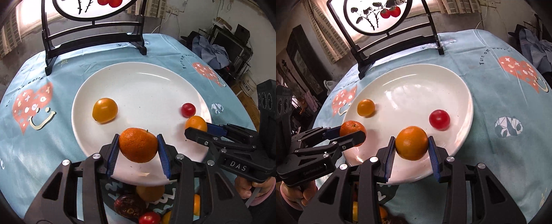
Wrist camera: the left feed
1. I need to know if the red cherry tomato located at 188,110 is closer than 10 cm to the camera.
No
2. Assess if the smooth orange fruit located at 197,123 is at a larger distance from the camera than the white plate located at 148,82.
No
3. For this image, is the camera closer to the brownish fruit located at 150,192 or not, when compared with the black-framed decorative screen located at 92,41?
Yes
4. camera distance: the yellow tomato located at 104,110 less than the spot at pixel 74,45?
Yes
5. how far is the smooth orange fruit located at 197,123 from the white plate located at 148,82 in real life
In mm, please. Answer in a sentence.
The Euclidean distance from the white plate located at 148,82 to the smooth orange fruit located at 197,123 measures 147 mm.
